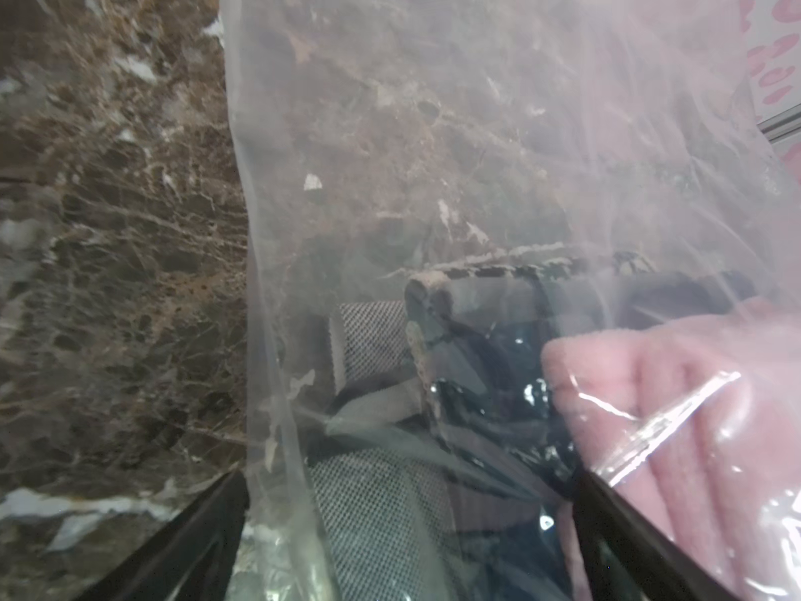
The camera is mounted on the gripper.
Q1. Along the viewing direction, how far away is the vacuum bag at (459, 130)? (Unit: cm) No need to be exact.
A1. 24 centimetres

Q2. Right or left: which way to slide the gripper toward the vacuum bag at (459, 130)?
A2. Right

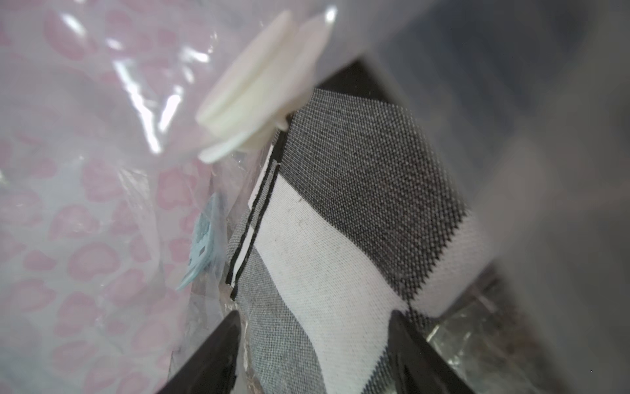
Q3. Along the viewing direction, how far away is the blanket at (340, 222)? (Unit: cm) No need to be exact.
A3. 17 centimetres

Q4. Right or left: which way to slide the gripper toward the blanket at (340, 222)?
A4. Right

